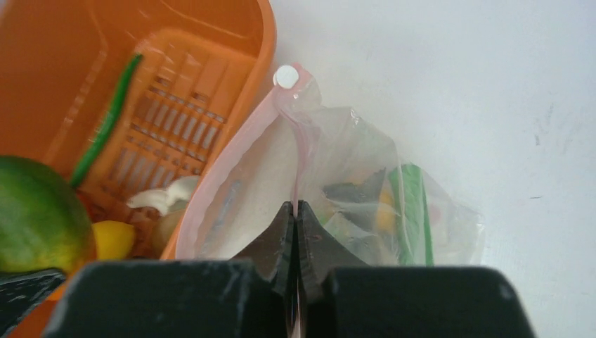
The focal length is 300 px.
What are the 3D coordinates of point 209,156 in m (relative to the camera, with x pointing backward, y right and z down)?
(-0.404, -0.116, -0.020)

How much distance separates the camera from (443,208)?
0.35m

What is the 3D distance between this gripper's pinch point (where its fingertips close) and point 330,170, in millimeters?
230

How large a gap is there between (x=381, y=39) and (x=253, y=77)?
0.804ft

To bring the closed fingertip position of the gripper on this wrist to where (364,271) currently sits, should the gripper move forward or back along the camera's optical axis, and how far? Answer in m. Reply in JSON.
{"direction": "back", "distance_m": 0.118}

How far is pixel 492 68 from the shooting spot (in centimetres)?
37.5

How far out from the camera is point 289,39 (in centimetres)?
43.5

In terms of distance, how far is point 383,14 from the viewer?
1.363ft

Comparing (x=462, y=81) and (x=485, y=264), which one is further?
(x=462, y=81)

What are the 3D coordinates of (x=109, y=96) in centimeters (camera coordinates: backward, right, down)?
(-43.4, -27.1, -11.0)

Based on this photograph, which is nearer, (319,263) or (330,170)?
(319,263)

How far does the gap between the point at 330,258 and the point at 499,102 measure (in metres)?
0.39

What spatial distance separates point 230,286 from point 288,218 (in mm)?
85

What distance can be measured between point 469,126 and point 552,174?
0.11 m

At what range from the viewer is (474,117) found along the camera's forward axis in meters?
0.37

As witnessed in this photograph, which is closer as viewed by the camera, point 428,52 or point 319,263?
point 319,263

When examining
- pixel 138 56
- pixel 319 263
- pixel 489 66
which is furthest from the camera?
pixel 138 56

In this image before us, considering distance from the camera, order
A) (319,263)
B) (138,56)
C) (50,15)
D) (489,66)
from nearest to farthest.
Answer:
(319,263) → (50,15) → (489,66) → (138,56)

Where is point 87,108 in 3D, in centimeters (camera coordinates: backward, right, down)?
(-41.2, -28.8, -8.7)

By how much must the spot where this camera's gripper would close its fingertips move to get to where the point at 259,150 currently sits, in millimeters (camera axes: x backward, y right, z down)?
(-262, -48, -47)

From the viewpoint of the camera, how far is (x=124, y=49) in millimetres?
429

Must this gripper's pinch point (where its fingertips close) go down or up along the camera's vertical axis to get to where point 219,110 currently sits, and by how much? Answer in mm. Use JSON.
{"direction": "up", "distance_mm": 102}

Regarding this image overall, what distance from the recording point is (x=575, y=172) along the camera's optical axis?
1.112 ft

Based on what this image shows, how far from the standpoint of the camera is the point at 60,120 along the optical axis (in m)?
0.39

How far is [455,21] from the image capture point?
15.52 inches

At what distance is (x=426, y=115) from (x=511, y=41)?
14.4cm

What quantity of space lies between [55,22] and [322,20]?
0.33m
